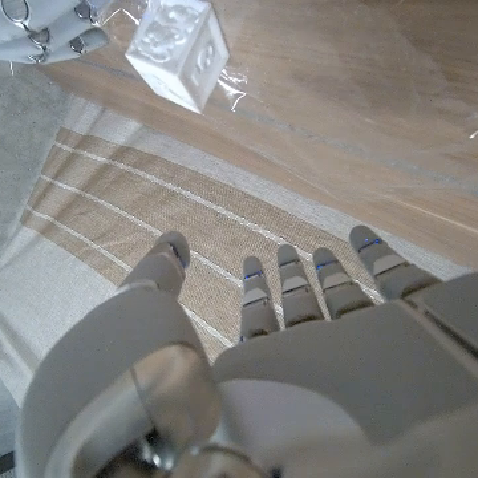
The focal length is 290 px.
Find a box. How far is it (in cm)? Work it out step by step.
Position in the image: (174, 55)
Opposite edges: (139, 27), (223, 67)
Span in pixels = sqrt((223 - 139)^2 + (67 - 27)^2) = 93 px
Real span: about 6.8 cm
Depth = focal length * real span / span in pixels = 290 * 6.8 / 93 = 21.2 cm
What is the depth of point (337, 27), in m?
0.180
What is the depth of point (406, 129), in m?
0.226
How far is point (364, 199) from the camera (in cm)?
40.6
